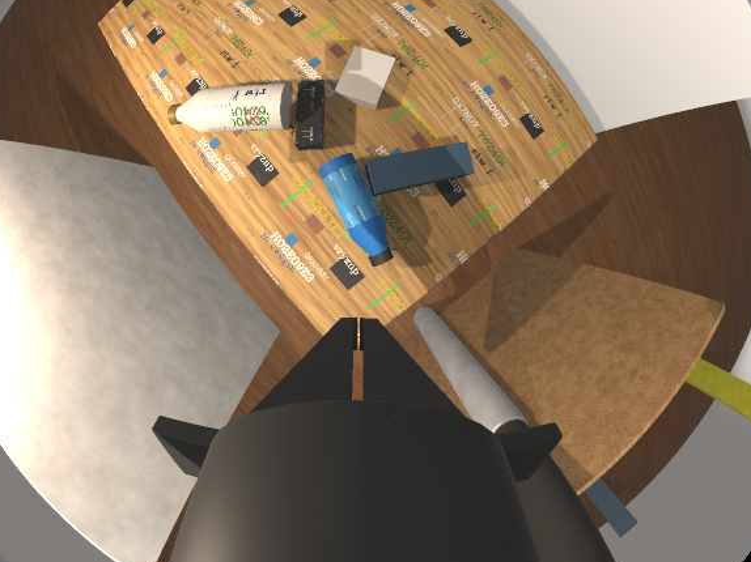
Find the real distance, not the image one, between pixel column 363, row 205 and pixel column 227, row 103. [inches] about 8.5 inches
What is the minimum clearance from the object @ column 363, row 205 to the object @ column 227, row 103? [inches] about 2.8 inches
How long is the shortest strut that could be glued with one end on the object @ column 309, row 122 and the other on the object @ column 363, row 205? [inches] about 1.1 inches
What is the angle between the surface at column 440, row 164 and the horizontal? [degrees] about 0°
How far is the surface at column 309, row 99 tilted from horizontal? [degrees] about 0°
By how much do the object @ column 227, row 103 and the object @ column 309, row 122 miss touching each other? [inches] about 0.4 inches
